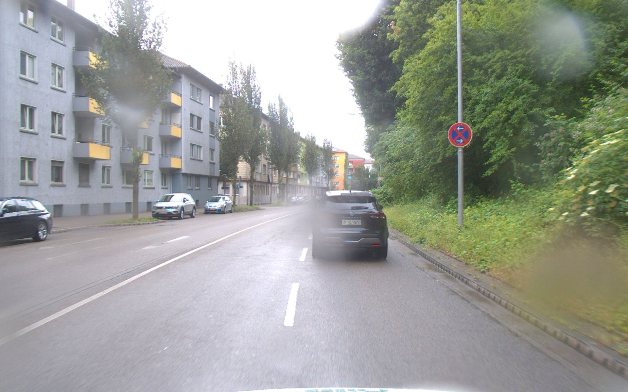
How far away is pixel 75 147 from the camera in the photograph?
1289 inches

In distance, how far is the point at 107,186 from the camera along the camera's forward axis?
37.0m

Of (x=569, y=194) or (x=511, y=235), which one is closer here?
(x=569, y=194)

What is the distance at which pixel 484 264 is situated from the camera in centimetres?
1011

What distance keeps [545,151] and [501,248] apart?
9280 millimetres

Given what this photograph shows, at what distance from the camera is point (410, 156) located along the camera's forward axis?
2377 centimetres

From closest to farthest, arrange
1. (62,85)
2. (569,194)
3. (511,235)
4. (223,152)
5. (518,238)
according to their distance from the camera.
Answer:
1. (569,194)
2. (518,238)
3. (511,235)
4. (62,85)
5. (223,152)

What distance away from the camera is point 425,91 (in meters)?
18.8

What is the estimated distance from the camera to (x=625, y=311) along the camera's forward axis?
5.51 m

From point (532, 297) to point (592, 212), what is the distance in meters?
2.31

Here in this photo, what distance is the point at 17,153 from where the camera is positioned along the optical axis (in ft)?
90.8

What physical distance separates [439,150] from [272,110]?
187ft

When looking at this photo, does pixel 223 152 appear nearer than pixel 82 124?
No

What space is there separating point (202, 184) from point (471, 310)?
4858 cm

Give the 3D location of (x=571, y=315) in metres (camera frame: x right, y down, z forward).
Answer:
(3.02, 1.39, 6.32)

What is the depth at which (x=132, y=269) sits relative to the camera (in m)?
10.7

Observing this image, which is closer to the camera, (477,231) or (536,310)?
(536,310)

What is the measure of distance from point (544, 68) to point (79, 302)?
1557cm

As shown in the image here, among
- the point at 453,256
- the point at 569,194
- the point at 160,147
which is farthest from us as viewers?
the point at 160,147

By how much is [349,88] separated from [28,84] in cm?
2680

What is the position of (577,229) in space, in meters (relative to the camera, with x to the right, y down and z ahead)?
(4.40, 0.59, 8.99)

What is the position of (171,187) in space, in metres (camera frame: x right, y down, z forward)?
(-13.46, -0.44, 48.01)

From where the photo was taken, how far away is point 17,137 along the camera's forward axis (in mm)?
27746
